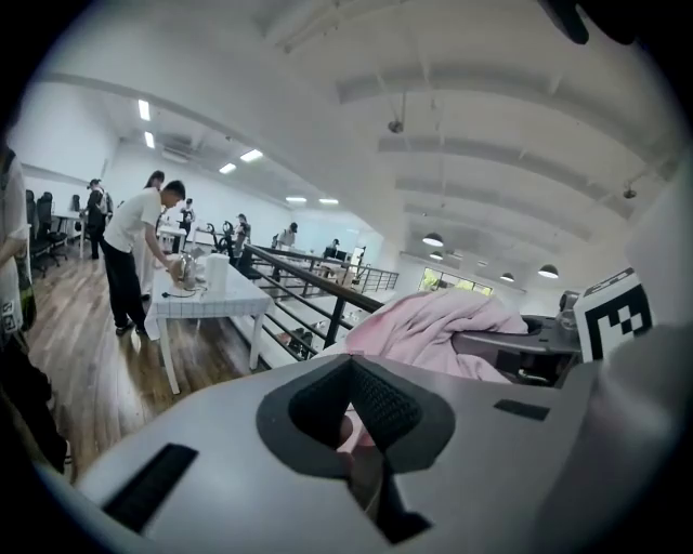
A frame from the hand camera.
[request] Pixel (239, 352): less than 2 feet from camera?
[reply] No
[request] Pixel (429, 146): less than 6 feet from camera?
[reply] No
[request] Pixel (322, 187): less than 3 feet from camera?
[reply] No
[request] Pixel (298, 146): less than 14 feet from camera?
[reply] Yes
